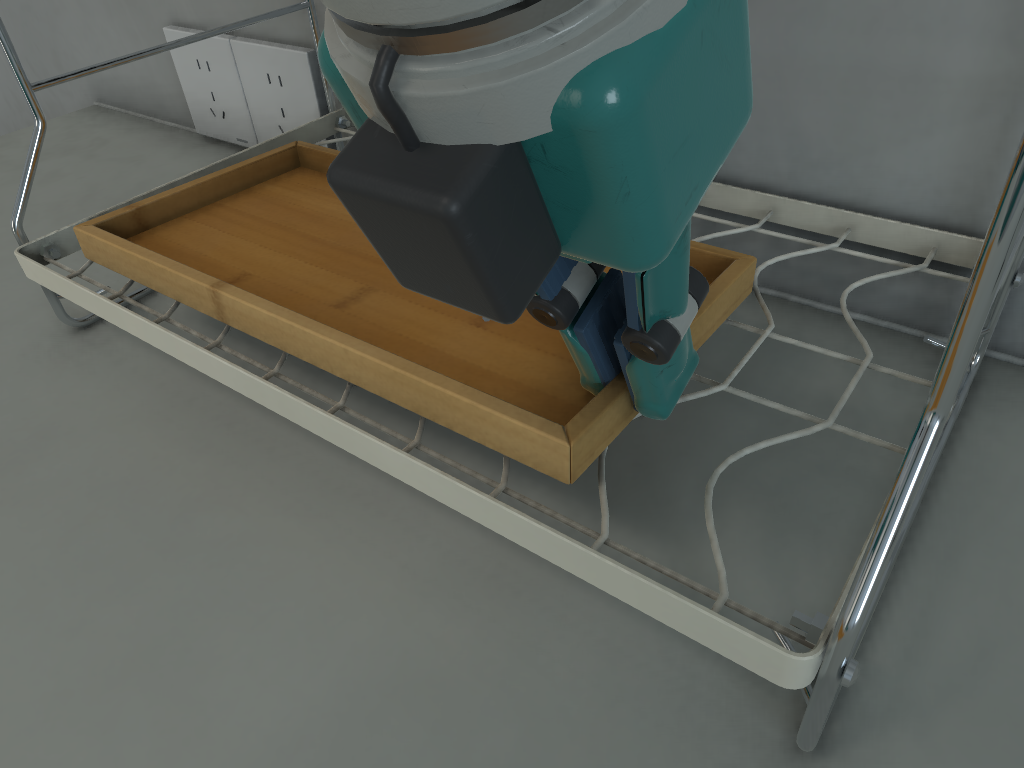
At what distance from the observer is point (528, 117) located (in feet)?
0.398

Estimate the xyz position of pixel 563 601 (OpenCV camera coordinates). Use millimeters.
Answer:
(18, 76, 266)

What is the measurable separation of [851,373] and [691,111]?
10.05 inches

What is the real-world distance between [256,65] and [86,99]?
322mm

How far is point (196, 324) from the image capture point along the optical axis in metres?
0.423

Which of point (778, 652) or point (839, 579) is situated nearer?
point (778, 652)

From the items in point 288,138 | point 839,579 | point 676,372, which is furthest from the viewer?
point 288,138

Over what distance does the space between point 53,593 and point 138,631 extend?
4.3 cm

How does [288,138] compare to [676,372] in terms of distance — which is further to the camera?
[288,138]

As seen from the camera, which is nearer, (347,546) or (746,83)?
(746,83)

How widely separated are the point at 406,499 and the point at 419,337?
67mm

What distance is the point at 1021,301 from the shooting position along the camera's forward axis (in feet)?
1.104

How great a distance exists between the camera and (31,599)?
0.924 ft

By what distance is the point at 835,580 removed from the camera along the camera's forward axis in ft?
0.870

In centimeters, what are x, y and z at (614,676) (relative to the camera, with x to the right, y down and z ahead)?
(3.3, 9.4, 24.2)

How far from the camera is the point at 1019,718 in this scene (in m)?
0.224

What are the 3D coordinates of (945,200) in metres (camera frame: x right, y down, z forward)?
(0.191, -0.081, 0.333)

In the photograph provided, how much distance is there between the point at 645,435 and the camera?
12.94 inches

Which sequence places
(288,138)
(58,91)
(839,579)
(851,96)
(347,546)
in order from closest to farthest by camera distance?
(839,579)
(347,546)
(851,96)
(288,138)
(58,91)

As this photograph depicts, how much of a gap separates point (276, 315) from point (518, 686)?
160 millimetres

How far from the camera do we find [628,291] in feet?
0.610

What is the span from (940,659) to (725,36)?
207 mm

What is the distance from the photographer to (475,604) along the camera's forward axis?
0.876 ft
